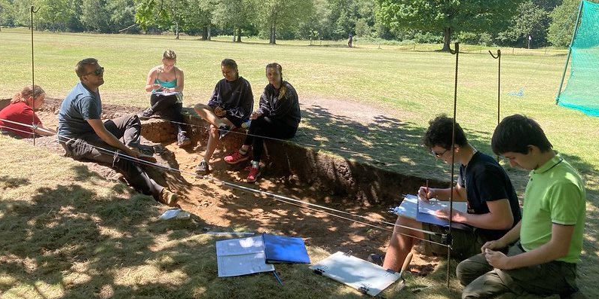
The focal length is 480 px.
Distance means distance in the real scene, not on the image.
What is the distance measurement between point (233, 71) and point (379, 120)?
3664 millimetres

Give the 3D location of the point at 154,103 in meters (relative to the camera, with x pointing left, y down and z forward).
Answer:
(2.64, -0.84, 8.79)

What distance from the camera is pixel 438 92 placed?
1450 centimetres

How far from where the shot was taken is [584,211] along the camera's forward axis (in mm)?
2756

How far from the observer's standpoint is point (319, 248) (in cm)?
426

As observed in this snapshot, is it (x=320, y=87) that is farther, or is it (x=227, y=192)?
(x=320, y=87)

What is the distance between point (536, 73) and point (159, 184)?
74.3ft

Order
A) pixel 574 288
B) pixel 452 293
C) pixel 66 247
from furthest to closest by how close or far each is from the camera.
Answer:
pixel 66 247 > pixel 452 293 > pixel 574 288

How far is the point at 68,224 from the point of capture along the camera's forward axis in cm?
449

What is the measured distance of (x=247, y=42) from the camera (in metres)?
62.8

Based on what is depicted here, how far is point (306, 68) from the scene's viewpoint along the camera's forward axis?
56.0 ft

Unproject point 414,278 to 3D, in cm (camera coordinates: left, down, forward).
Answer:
(-89, 99, 370)

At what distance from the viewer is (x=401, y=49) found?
53812 mm

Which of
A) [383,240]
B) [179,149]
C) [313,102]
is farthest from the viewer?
[313,102]

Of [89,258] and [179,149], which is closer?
[89,258]

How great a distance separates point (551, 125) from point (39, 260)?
35.0 feet

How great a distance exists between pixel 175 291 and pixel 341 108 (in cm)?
825

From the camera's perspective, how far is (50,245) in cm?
413

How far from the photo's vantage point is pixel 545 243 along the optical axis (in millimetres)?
2840

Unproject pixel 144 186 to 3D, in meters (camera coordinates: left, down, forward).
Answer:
(1.87, 0.44, 5.81)

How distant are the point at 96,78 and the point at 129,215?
2179 millimetres

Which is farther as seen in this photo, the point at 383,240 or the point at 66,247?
the point at 383,240

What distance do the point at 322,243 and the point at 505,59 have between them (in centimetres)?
3560
